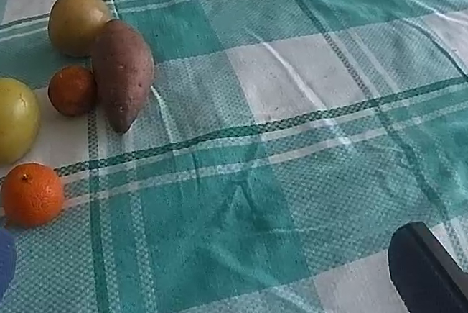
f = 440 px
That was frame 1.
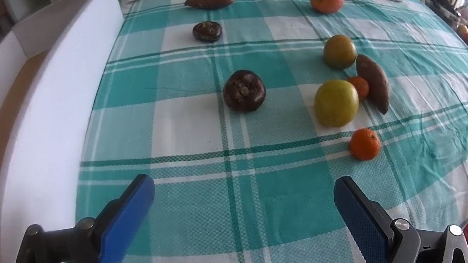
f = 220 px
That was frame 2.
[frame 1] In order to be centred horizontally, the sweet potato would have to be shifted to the right.
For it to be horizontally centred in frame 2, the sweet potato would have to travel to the left.
